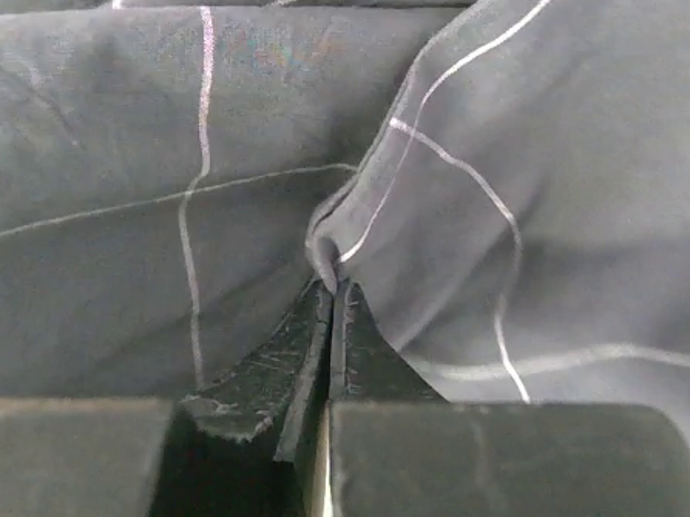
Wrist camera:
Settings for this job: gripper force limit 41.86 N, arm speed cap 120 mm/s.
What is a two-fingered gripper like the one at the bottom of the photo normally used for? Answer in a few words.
Grasping and holding objects
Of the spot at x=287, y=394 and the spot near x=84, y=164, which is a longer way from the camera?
The spot near x=84, y=164.
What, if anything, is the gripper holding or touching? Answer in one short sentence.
The gripper's fingertips are pinching a folded edge of grey cloth.
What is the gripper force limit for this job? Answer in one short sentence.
The gripper force limit is 41.86 N.
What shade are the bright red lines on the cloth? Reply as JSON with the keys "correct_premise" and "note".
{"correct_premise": false, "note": "The lines on the cloth are not bright red; they are pale, whitish lines."}
